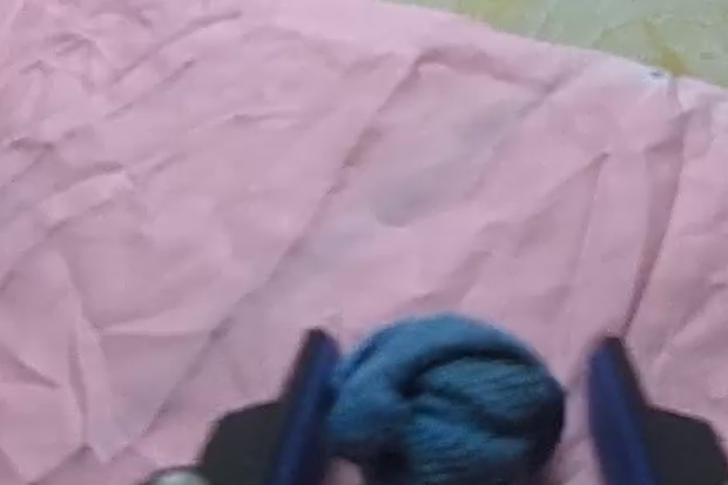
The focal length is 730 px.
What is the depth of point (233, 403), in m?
0.13
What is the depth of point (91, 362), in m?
0.14
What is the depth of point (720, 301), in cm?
12.9
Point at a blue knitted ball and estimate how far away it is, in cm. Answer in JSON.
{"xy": [452, 418], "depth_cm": 9.9}
